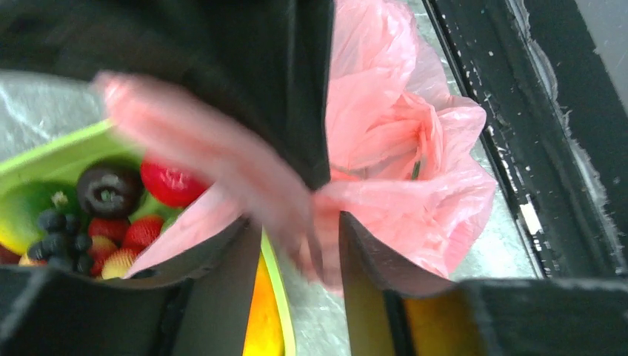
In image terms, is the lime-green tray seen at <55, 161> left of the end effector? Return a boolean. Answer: true
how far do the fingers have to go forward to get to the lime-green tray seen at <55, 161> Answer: About 12.2 centimeters.
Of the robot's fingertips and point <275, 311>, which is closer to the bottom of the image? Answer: Point <275, 311>.
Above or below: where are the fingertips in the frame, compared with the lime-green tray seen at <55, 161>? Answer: Below.
